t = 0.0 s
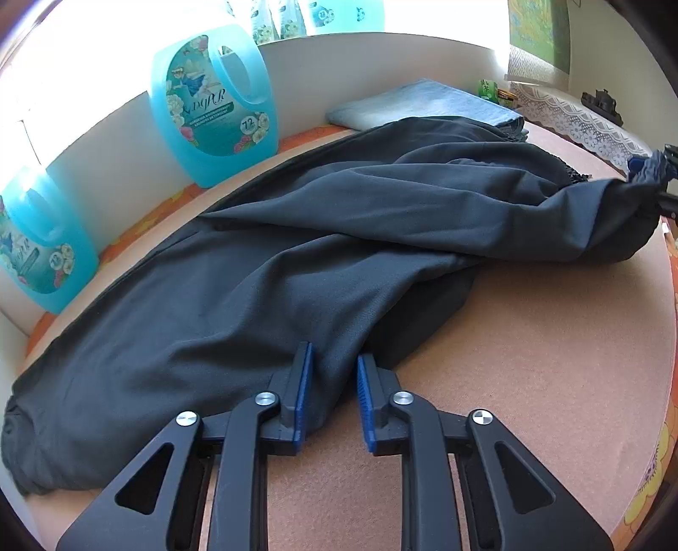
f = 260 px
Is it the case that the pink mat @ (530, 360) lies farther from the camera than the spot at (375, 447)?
yes
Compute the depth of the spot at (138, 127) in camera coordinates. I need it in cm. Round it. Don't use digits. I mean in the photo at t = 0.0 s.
twenty-three centimetres
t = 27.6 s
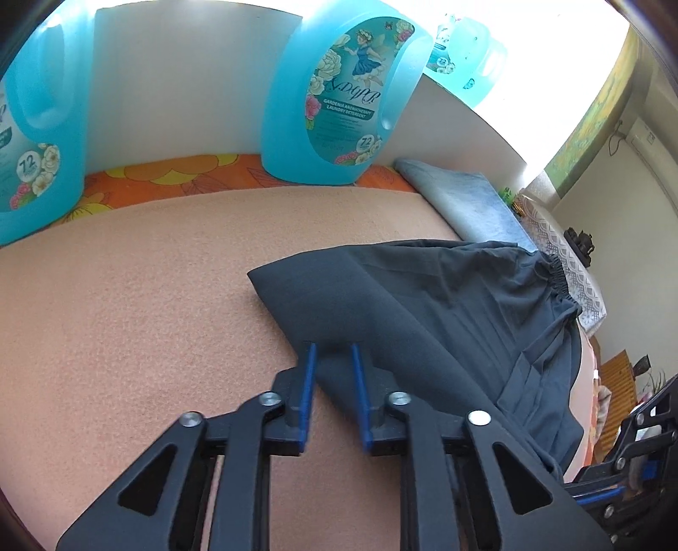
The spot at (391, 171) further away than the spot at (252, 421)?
yes
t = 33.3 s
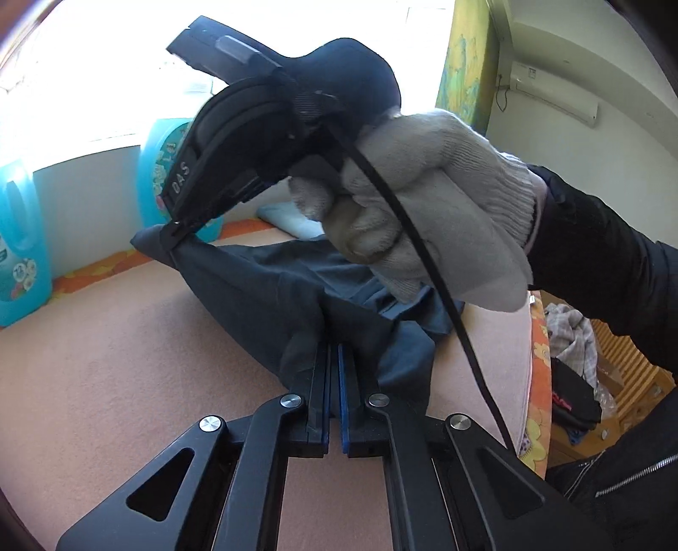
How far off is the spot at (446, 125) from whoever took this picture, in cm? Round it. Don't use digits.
eight centimetres
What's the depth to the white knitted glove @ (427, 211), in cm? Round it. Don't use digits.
nine centimetres
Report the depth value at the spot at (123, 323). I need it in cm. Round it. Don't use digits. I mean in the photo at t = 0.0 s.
seventeen centimetres
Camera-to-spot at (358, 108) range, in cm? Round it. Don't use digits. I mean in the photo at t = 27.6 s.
twenty-one centimetres
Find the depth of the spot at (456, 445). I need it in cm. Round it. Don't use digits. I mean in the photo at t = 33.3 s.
five centimetres
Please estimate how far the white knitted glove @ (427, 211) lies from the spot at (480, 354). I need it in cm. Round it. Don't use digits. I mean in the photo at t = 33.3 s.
twenty-eight centimetres
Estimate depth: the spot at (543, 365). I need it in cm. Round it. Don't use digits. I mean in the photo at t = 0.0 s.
eleven centimetres
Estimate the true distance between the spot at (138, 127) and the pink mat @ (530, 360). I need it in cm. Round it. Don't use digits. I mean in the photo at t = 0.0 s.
forty-eight centimetres
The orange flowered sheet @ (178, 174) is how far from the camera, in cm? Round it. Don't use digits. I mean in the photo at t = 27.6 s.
twenty-one centimetres
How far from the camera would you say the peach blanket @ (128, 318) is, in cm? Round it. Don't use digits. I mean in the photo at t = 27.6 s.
twelve centimetres
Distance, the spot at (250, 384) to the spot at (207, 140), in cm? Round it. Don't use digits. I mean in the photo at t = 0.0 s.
thirty-two centimetres
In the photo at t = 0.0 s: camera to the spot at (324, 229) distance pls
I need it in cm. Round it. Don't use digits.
seventeen centimetres
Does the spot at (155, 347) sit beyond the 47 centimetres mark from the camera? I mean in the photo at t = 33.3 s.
no
